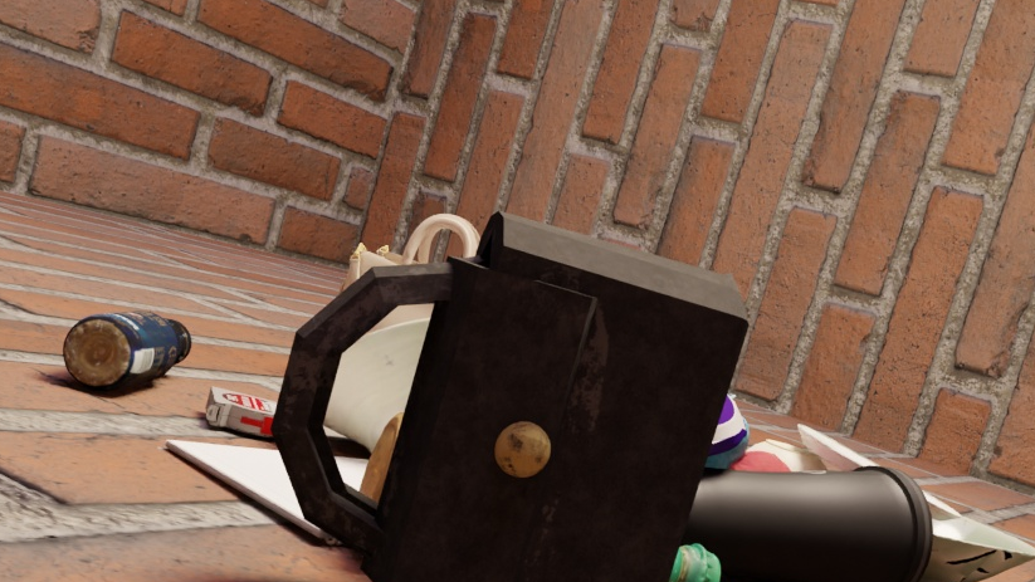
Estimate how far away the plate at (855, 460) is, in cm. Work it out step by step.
Opposite edges: (796, 426), (958, 516)
Real size ~ 15.9 cm
Apparent size = sqrt((958 - 796)**2 + (516 - 426)**2) = 185 px
Focal length ~ 1150 px
Distance from the camera = focal length * real size / apparent size = 1150 * 15.9 / 185 = 98.8 cm
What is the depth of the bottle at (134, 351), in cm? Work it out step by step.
Opposite edges: (62, 352), (191, 344)
Real size ~ 10.0 cm
Apparent size = sqrt((191 - 62)**2 + (352 - 344)**2) = 129 px
Distance from the camera = focal length * real size / apparent size = 1150 * 10.0 / 129 = 89.1 cm
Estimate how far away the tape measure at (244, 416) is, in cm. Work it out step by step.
Opposite edges: (206, 405), (273, 421)
Real size ~ 5.1 cm
Apparent size = sqrt((273 - 206)**2 + (421 - 405)**2) = 69 px
Distance from the camera = focal length * real size / apparent size = 1150 * 5.1 / 69 = 85.0 cm
